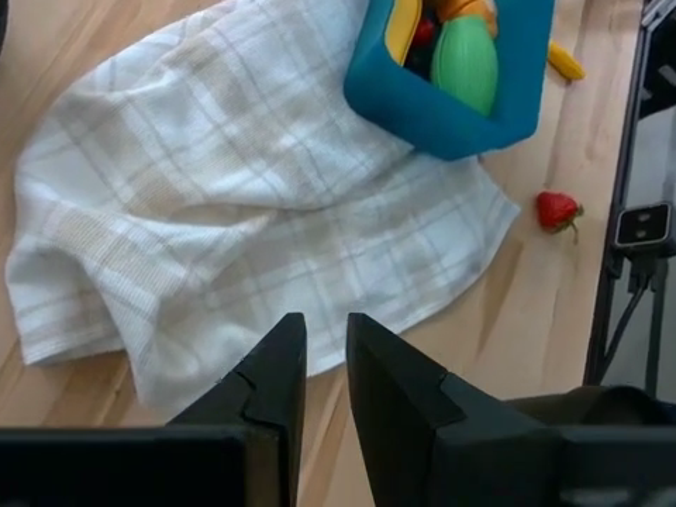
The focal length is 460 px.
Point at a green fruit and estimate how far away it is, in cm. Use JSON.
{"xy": [465, 57], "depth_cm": 33.1}
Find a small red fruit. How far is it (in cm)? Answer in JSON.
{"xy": [559, 210], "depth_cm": 40.4}
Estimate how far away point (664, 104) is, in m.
0.75
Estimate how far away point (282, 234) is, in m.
0.30
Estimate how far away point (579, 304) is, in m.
0.42
